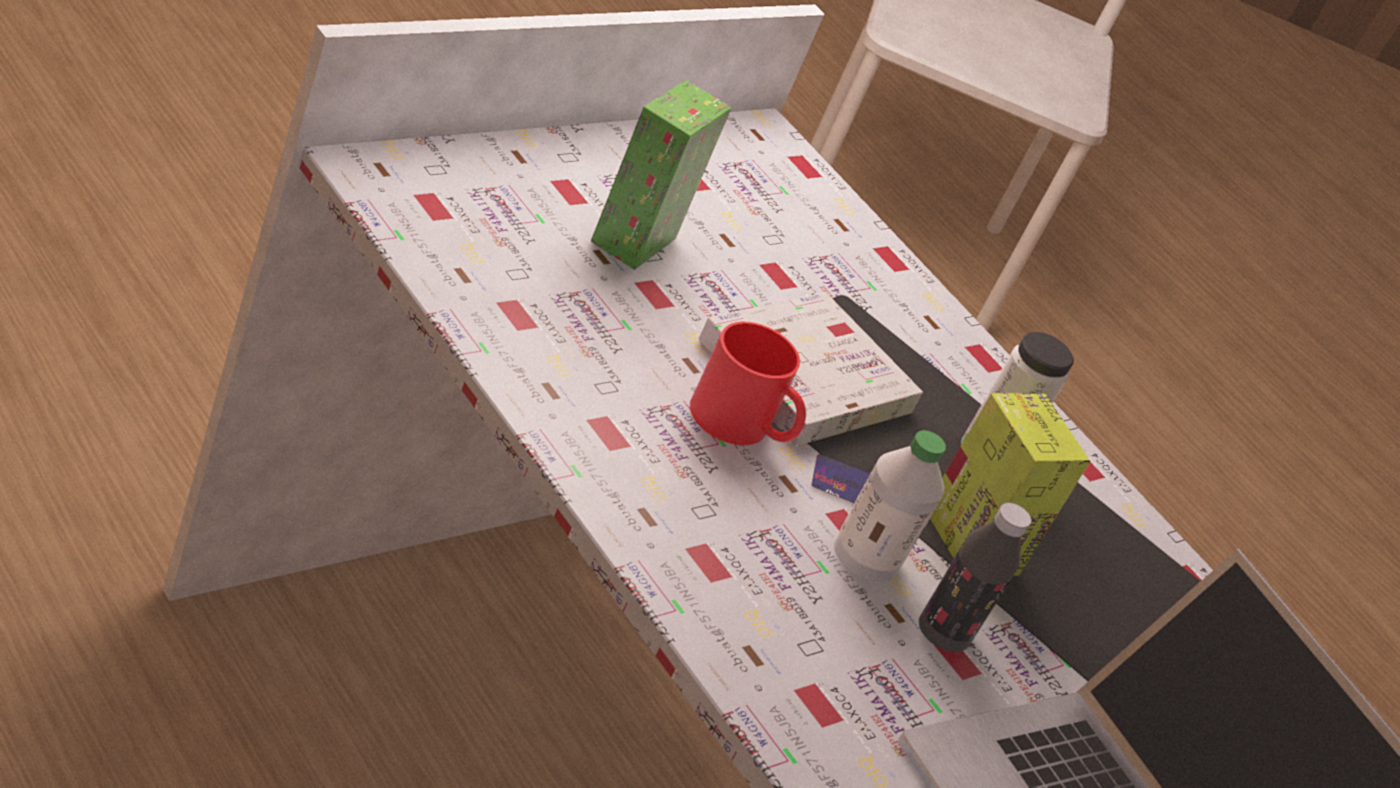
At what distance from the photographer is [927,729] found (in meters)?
1.836

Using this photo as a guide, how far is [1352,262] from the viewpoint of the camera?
4.469 metres

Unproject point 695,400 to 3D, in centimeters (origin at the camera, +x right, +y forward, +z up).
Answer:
(-0.4, 207.2, -0.7)

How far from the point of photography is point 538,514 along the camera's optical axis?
116.30 inches

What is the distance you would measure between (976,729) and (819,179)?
87.0 centimetres

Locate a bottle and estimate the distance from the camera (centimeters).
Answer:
(975,580), 189.0 centimeters

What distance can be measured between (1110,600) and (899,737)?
363mm

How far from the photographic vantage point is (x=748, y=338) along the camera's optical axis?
6.838 feet

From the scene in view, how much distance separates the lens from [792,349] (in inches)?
81.34

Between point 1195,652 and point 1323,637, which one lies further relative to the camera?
point 1323,637

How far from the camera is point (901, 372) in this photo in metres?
2.205

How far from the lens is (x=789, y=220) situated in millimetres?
2421

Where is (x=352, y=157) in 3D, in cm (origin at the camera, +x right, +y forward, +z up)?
(-37.0, 221.0, 25.2)

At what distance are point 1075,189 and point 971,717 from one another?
101.17 inches

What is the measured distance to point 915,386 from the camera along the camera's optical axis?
2.194 metres

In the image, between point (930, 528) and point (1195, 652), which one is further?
point (930, 528)

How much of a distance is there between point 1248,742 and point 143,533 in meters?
1.473

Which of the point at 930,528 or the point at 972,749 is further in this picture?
the point at 930,528
